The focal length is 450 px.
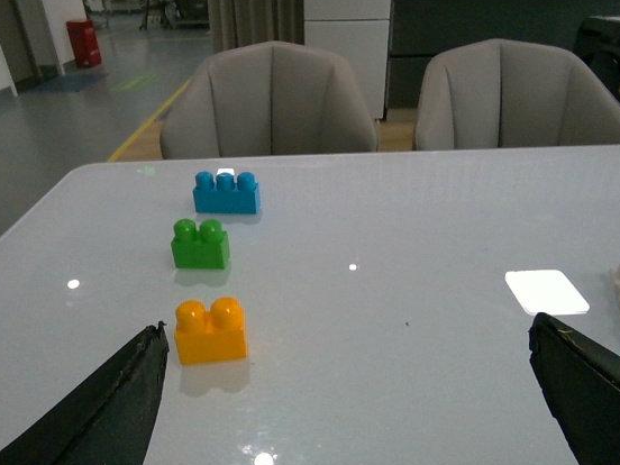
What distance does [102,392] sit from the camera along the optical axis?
0.075 meters

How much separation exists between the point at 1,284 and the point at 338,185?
0.502 metres

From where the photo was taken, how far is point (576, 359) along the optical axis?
0.085 m

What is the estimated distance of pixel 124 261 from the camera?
570 millimetres

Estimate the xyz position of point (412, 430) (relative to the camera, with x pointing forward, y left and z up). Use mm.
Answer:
(362, -82, -158)

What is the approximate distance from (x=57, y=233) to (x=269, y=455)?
0.477m

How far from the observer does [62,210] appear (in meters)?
0.696

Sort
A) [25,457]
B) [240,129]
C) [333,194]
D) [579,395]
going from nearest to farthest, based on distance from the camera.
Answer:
[25,457] → [579,395] → [333,194] → [240,129]

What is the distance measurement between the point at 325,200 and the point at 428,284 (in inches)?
9.73

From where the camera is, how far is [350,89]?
101.3cm

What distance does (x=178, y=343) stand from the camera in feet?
1.329

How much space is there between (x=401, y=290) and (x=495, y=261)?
0.137 m

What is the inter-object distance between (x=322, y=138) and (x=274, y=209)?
16.58 inches

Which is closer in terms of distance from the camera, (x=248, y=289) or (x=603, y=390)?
(x=603, y=390)

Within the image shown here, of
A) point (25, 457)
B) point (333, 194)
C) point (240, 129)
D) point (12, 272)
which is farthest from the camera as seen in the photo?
point (240, 129)

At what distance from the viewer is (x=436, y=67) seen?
1072 mm

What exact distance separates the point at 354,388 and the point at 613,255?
39.2 centimetres

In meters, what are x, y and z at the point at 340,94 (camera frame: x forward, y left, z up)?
(1.011, -0.070, 0.311)

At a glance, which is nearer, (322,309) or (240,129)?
(322,309)

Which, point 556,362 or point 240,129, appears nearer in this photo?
point 556,362

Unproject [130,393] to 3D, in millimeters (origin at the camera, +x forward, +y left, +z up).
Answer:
(80, 32, -29)

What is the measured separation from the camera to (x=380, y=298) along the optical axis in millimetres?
504

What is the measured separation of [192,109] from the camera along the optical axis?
0.990m
